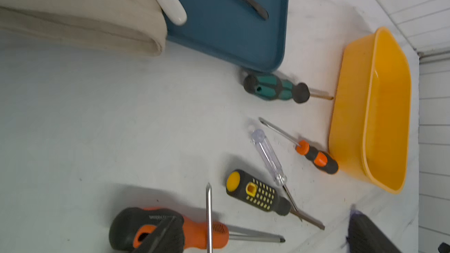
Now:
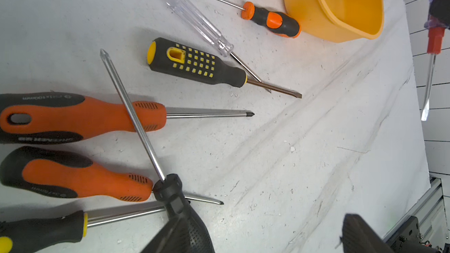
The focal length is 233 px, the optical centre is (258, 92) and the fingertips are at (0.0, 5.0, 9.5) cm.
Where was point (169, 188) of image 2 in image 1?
out of view
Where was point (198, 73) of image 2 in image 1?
[261, 205]
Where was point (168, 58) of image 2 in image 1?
[245, 191]
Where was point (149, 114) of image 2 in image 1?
[218, 237]
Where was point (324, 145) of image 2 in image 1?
out of view
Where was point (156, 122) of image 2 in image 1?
[220, 245]
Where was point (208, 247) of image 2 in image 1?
out of view
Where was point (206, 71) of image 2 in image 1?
[266, 204]
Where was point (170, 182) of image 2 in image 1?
out of view
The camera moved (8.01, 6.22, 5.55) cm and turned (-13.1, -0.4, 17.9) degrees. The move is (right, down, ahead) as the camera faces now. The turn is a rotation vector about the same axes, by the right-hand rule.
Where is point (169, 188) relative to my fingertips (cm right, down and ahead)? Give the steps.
Match in image 1: out of view, so can't triangulate
Estimated depth ≈ 17.6 cm
Right of the camera ≈ -6.8 cm
Down from the camera ≈ 6.8 cm
From the fingertips = (right, down, depth) - fingertips = (-6.8, 6.8, 17.6) - (0.0, 5.0, 9.5) = (-6.8, 1.8, 8.1) cm
Between the fingers? no
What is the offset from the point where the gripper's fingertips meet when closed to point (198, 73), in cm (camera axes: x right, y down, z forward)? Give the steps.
Match in image 1: (261, 205)
Lens distortion: small
With the camera's turn undone = (261, 205) rotated by (13.1, 0.4, -17.9) degrees = (286, 140)
Shift in x = 286 - 198 = 88 px
Pixels from centre = 286 - 258 = 28 px
Depth = (focal length * move right - pixels from centre * move ahead) / shift = (233 * 8.01 - 28 * 5.55) / 88 = (1866.33 - 155.4) / 88 = 1710.93 / 88 = 19.4 cm
Right of the camera = (x - centre x) * depth / focal length = (198 - 258) * 19.4 / 233 = -5.0 cm
Down from the camera = (y - centre y) * depth / focal length = (73 - 92) * 19.4 / 233 = -1.6 cm
From the fingertips = (right, down, depth) - fingertips = (-5.0, -1.6, 19.4) - (0.0, 5.0, 9.5) = (-5.0, -6.6, 9.9) cm
Between the fingers? no
